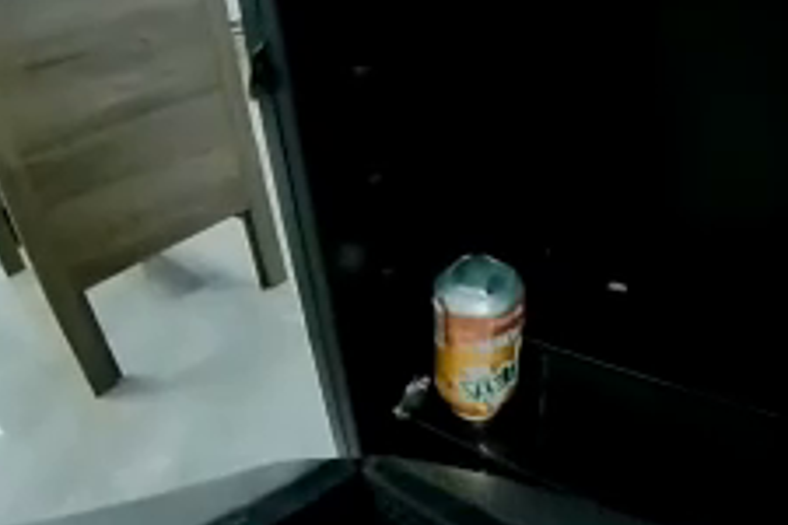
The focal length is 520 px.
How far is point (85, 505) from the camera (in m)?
0.659
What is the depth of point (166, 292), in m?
1.236
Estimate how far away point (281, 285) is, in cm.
121.6
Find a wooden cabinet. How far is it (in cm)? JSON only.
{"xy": [92, 96], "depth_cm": 81.5}
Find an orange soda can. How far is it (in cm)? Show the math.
Position in the image: (481, 337)
Endpoints: (436, 339), (523, 339)
Size in pixels = 523 - 436 = 87 px
Actual size ≈ 6.5 cm
Depth = focal length * actual size / size in pixels = 520 * 6.5 / 87 = 38.9 cm
